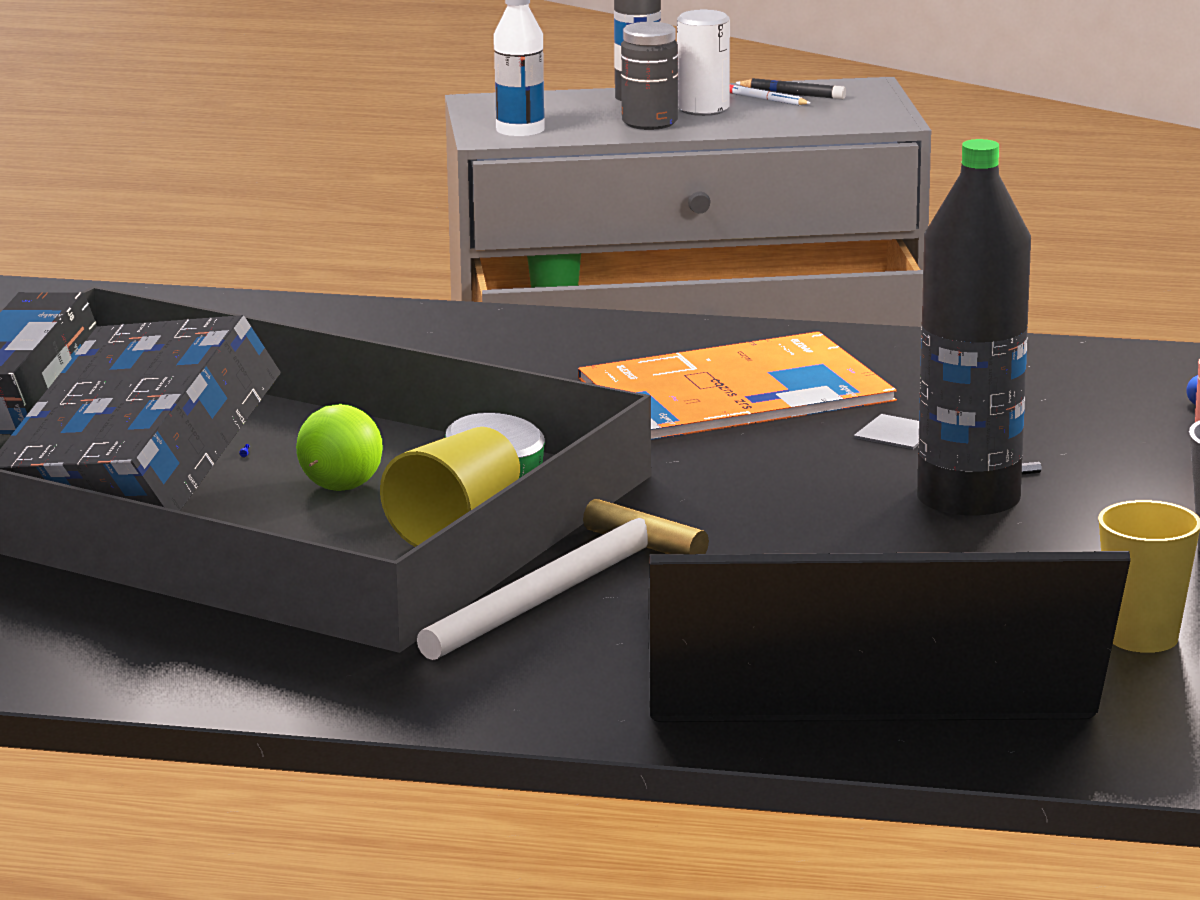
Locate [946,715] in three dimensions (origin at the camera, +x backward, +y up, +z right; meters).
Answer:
(-2.411, -0.195, 0.254)

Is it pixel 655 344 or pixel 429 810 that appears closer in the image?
pixel 655 344

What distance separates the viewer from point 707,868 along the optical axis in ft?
12.101

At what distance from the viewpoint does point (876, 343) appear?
10.330ft

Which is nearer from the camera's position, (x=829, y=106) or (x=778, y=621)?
(x=778, y=621)

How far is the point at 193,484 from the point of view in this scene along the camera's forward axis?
8.778ft

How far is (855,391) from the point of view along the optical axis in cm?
300.3

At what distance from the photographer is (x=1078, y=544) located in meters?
2.706

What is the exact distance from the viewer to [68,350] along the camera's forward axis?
2.890m

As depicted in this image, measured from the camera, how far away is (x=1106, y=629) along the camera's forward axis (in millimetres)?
2316

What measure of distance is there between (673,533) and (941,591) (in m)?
0.441

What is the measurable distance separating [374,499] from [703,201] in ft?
4.349

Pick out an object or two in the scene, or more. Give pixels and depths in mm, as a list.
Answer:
- cup (445,481): 2760 mm
- box (37,347): 2848 mm

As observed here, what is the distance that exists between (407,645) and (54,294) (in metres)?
0.584

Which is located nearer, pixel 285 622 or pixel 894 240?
pixel 285 622

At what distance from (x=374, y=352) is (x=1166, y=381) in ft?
2.406

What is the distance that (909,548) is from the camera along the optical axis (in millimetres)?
2702

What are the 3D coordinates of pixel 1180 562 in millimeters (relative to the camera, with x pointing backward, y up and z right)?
(-2484, -85, 438)
